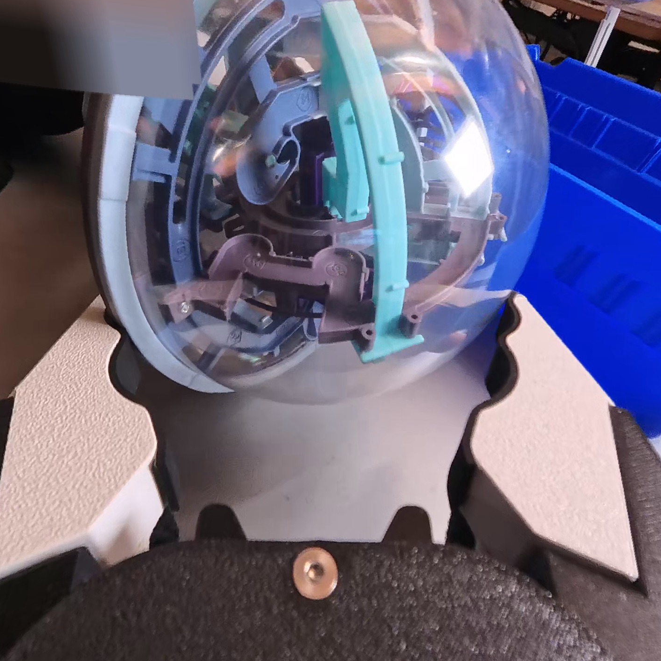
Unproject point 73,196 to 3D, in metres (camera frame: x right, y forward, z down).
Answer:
(-0.196, 0.273, -0.102)

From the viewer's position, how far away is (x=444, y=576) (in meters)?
0.052

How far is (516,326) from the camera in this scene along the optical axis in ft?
0.351

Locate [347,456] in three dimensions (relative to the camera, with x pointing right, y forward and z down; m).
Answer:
(0.008, 0.186, 0.060)

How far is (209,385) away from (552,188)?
0.189 meters

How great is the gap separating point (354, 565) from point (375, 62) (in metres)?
0.093

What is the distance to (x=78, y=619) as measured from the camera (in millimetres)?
46

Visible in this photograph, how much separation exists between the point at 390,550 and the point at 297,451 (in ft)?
0.444

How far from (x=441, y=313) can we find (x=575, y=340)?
16.0cm

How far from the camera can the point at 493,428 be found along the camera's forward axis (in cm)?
7.7

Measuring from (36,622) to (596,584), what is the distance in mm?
75

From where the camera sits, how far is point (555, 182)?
0.187 meters

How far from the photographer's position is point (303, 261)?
3.79 inches

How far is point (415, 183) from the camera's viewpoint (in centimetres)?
9.3

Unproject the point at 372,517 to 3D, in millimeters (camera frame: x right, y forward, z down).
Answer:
(18, 172, 82)

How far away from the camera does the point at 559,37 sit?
1.429m

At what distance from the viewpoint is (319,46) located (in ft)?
0.281
